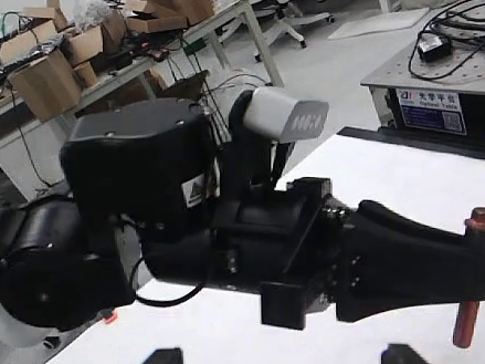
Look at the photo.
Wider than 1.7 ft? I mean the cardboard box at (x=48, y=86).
no
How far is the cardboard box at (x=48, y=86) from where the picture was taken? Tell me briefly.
6.6 ft.
